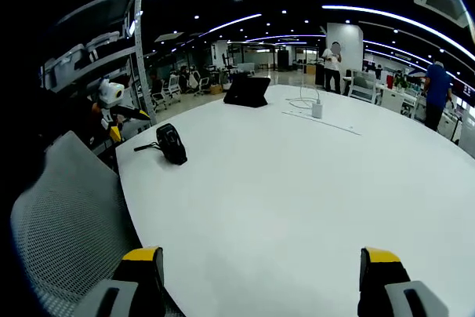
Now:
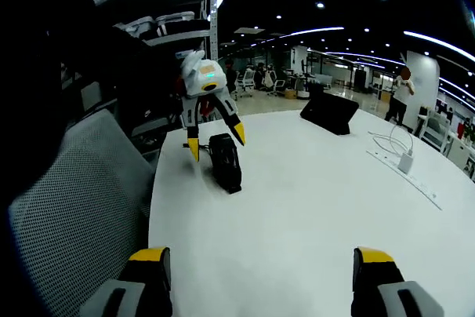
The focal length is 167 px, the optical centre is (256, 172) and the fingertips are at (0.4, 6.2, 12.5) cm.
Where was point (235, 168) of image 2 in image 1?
[179, 145]
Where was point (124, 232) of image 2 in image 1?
[108, 230]
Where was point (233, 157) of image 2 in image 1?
[176, 136]
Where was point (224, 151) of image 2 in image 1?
[169, 134]
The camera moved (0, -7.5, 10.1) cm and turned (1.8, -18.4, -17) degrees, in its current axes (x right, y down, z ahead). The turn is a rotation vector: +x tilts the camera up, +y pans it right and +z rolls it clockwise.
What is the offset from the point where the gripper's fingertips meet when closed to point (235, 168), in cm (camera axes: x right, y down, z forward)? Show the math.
Match in image 1: (179, 145)
Lens distortion: too large to triangulate
Depth by eye ~ 29.7 cm
Right of the camera = (x - centre x) * depth / focal length = (235 - 256) * 29.7 / 167 = -3.7 cm
Down from the camera = (y - centre y) * depth / focal length = (168 - 172) * 29.7 / 167 = -0.7 cm
From the fingertips = (right, down, depth) - fingertips = (-3.7, -0.7, 29.7) - (0.4, 6.2, 12.5) = (-4.1, -6.9, 17.2) cm
Between the fingers? no
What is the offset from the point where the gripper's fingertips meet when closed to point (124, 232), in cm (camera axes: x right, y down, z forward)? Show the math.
Match in image 1: (108, 230)
Lens distortion: too large to triangulate
Depth by eye ~ 19.7 cm
Right of the camera ~ -21.9 cm
Down from the camera ~ 9.9 cm
From the fingertips = (right, down, depth) - fingertips = (-21.9, 9.9, 19.7) - (0.4, 6.2, 12.5) = (-22.3, 3.7, 7.2) cm
Between the fingers? no
